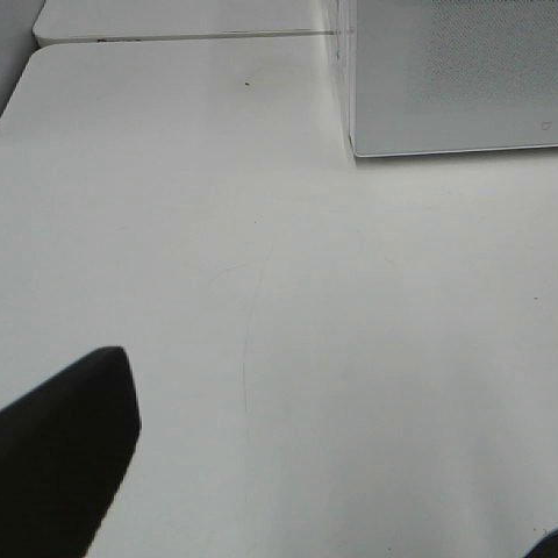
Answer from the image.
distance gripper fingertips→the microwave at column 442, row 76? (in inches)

Approximately 16.6 inches.

